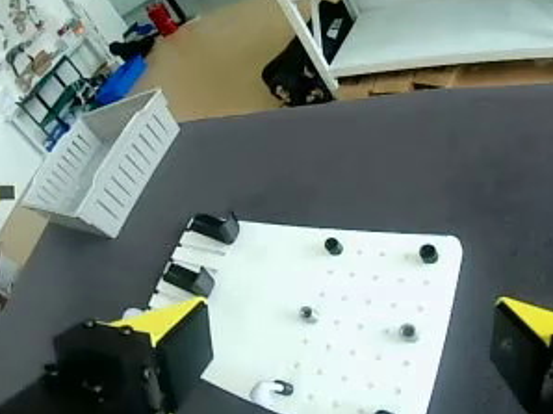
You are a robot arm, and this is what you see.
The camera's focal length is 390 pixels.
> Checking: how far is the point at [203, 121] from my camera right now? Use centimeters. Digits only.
60.4
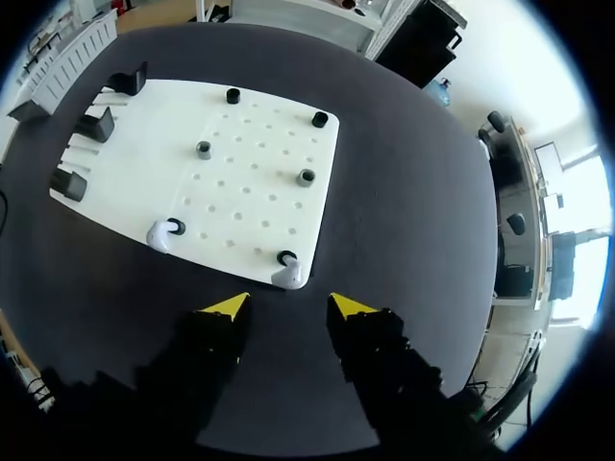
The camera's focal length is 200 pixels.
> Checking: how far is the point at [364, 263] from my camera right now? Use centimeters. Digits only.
16.2
